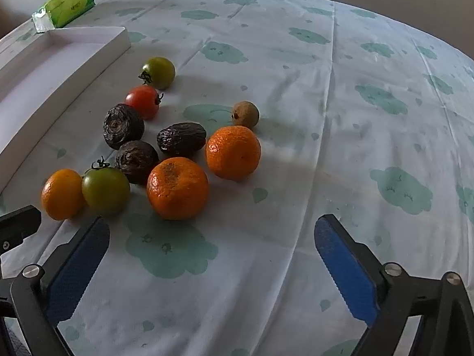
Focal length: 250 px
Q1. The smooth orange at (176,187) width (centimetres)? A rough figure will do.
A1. I'd say 4 cm.

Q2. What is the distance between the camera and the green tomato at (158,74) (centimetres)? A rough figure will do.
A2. The camera is 24 cm from the green tomato at (158,74).

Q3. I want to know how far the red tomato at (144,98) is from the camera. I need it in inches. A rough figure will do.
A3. Somewhere near 9 in.

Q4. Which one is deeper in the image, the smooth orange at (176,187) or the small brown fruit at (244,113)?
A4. Looks like the small brown fruit.

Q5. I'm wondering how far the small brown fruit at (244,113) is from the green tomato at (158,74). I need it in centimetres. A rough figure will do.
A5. Estimated: 10 cm.

